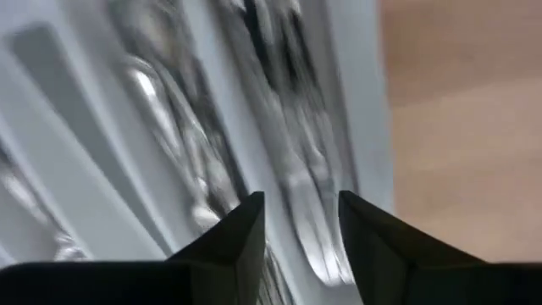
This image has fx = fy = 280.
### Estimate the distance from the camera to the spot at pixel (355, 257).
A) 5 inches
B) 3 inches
B)

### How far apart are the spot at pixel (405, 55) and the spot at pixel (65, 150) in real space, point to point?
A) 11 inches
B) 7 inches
B)

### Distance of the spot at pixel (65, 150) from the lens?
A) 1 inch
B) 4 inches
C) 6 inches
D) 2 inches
C)

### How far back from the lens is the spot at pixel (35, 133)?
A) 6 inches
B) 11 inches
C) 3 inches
A)

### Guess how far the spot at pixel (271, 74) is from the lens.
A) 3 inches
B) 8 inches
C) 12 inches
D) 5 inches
D)

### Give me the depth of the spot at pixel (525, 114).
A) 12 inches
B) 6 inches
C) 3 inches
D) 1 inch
B)

